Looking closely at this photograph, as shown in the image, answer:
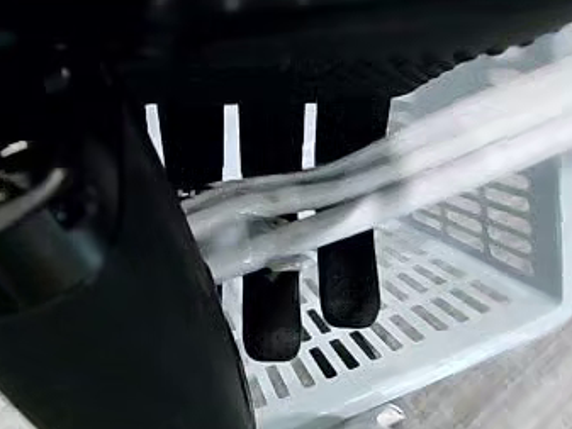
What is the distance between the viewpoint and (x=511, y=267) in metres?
0.33

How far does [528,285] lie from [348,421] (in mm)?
142

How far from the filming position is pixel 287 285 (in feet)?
0.39

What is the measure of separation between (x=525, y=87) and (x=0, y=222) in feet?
0.37

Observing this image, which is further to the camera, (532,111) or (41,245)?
(532,111)

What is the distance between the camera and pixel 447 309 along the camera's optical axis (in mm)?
288

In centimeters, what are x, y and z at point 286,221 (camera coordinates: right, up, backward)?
(0.0, -0.1, -9.8)

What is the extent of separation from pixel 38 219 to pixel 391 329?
0.846 feet

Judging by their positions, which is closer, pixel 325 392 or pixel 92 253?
pixel 92 253

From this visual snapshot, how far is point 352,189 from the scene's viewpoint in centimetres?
10.1

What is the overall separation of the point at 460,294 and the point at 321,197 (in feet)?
0.76

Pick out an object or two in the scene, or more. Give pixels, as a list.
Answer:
- clear handle (491,122)
- mesh wall (467,300)

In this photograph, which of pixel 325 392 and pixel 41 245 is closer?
pixel 41 245

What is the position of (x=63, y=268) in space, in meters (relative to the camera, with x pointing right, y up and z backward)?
(-0.020, -0.005, -0.045)

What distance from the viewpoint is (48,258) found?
0.143ft

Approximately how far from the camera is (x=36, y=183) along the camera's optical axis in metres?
0.04

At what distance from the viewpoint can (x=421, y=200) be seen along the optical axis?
0.11m

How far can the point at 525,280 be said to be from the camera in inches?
12.65
